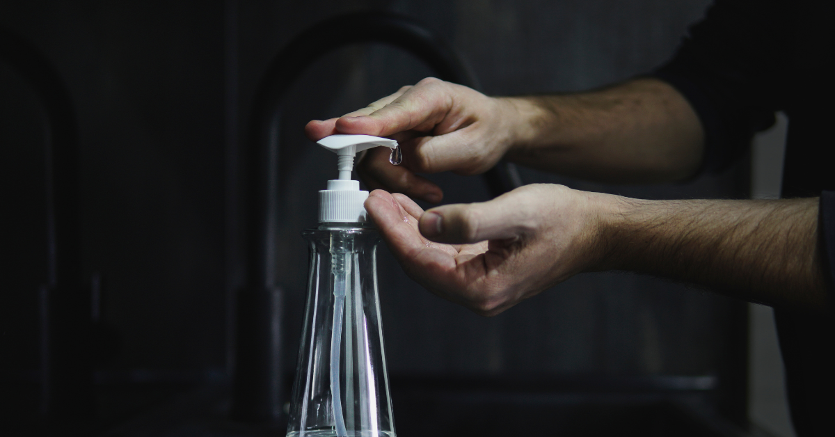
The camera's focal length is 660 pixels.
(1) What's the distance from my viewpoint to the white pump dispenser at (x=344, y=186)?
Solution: The estimated depth of the white pump dispenser at (x=344, y=186) from the camera is 0.555 m.
